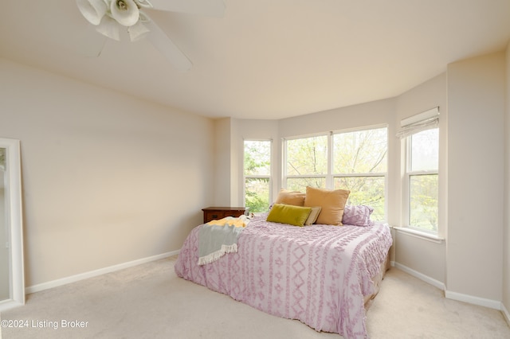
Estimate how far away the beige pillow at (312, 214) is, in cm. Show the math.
Edge pixels: (316, 206), (309, 225)
Actual size ≈ 25.7 cm
Size in pixels = √((316 − 309)² + (225 − 206)²) = 20 px
Focal length ≈ 260 px
Depth = focal length × actual size ÷ size in pixels = 260 × 25.7 ÷ 20 = 334.1 cm
